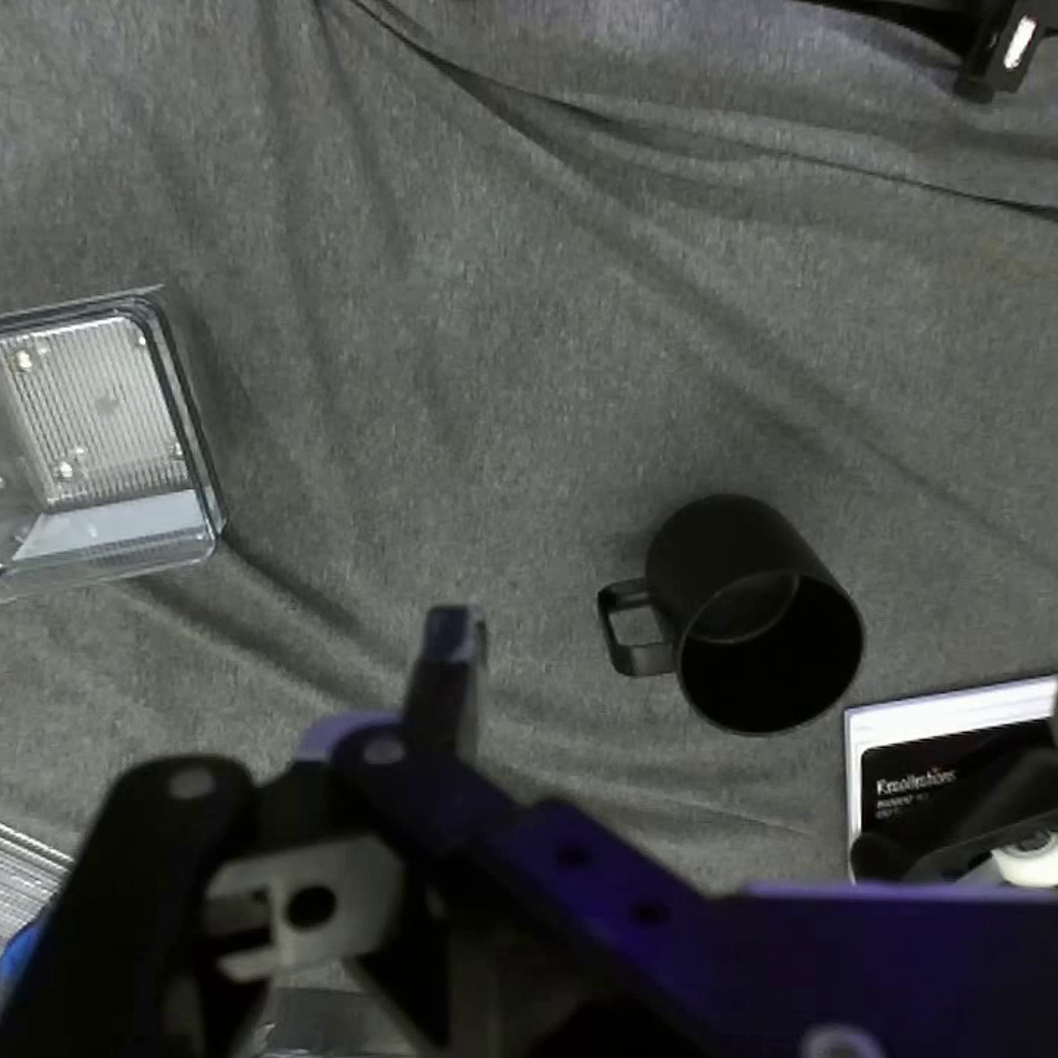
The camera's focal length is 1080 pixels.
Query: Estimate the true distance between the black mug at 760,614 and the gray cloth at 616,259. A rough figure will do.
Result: A straight line from the black mug at 760,614 to the gray cloth at 616,259 would be 18 cm long.
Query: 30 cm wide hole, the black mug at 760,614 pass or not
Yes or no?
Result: Yes
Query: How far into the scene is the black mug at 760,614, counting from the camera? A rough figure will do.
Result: The camera is separated from the black mug at 760,614 by 53 cm.
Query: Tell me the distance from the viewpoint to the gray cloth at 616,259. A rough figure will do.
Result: From the viewpoint of this photo, the gray cloth at 616,259 is 49 cm away.
